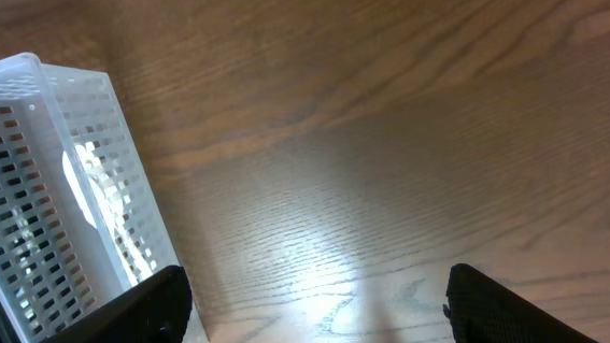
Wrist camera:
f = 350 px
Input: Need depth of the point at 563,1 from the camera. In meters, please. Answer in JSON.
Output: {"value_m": 0.281}
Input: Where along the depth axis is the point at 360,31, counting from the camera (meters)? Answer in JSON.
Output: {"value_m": 0.303}
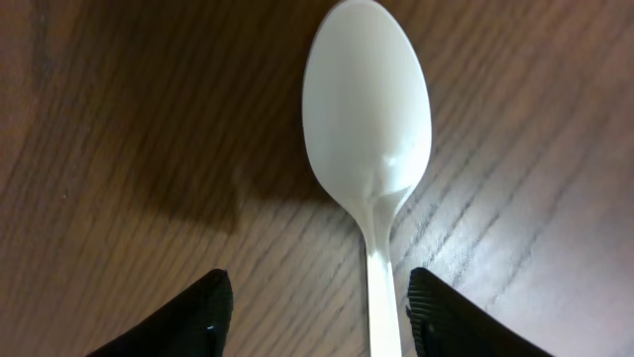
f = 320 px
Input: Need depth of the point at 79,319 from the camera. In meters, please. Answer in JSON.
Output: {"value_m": 0.129}
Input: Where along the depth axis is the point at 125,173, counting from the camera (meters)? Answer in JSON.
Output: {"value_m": 0.108}
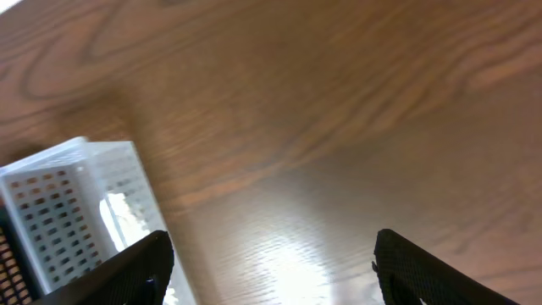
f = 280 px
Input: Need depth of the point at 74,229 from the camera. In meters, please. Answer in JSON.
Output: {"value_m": 0.366}
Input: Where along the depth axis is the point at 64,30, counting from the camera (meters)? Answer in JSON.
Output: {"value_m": 0.362}
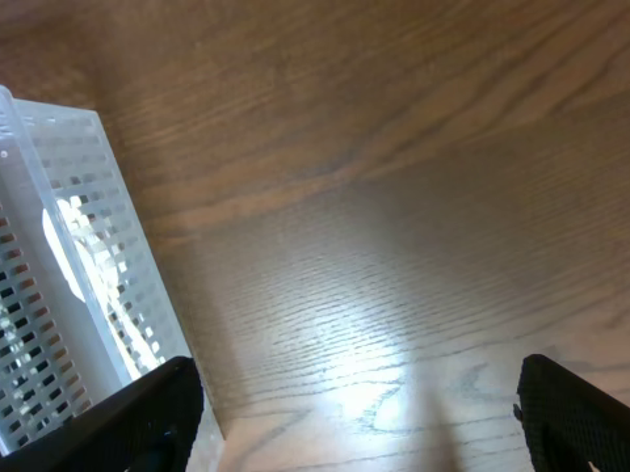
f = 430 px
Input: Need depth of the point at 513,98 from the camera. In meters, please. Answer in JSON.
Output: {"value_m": 0.292}
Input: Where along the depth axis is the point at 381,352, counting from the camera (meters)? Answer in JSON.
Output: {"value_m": 0.361}
